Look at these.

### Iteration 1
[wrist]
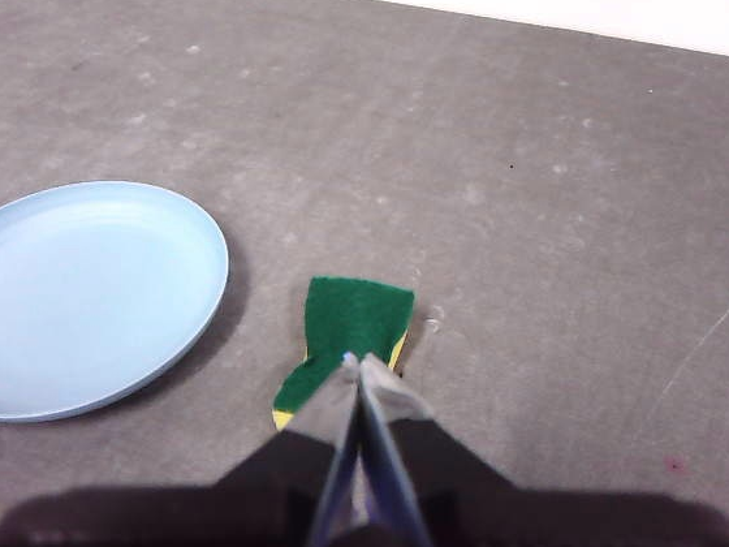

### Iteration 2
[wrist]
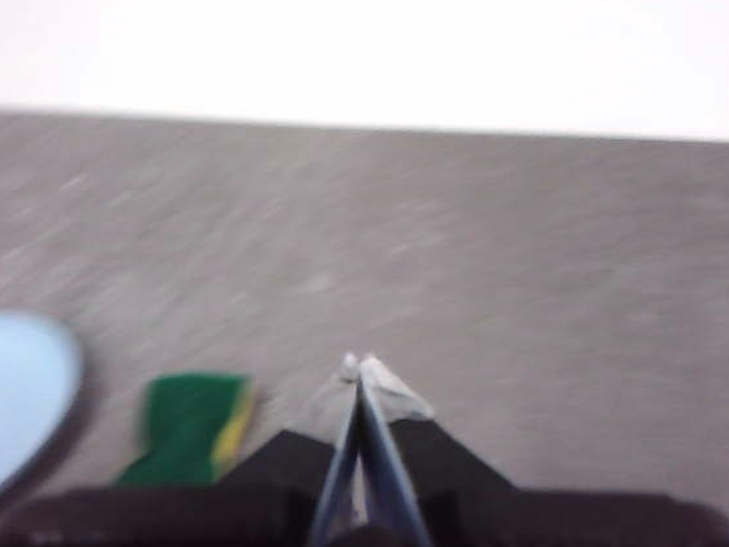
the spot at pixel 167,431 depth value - 0.372 meters
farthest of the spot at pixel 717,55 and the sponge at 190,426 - The spot at pixel 717,55
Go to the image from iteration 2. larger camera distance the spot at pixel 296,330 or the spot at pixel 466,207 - The spot at pixel 466,207
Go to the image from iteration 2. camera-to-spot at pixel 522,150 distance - 0.734 meters
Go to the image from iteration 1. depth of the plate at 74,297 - 0.396 meters
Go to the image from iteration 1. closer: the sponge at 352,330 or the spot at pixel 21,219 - The sponge at 352,330
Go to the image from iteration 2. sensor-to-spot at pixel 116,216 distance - 0.635 meters
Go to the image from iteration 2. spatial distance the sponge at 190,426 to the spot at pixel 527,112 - 0.584 meters
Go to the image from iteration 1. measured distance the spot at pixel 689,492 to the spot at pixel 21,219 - 0.466 meters
